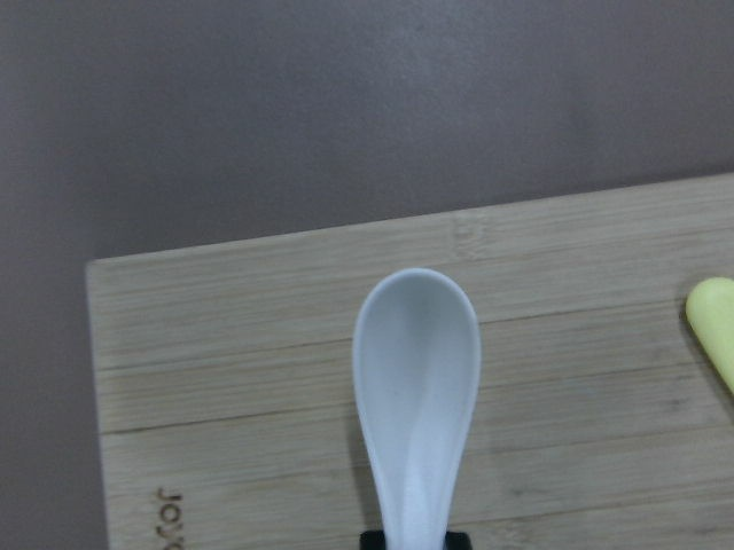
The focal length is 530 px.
Say the depth of the surface at (460, 28). -> Approx. 21.5 cm
Less than 30 cm between the lens and the surface at (321, 441)? Yes or no? -> Yes
Estimate depth: the surface at (595, 484). -> Approx. 18.2 cm
Work out how far the surface at (377, 148) is from the camera's viewpoint. -> Approx. 21.2 cm
